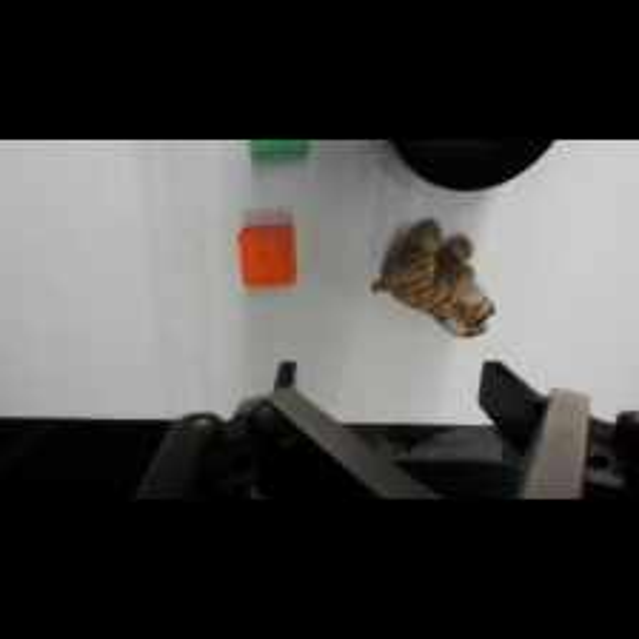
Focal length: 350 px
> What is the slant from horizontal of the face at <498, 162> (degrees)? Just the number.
64
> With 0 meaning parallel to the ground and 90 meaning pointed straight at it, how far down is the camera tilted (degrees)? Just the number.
68
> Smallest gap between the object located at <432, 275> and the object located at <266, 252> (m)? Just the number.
0.096
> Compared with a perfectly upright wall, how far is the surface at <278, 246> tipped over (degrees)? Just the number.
86
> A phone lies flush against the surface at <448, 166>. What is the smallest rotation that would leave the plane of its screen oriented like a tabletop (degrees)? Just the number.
58
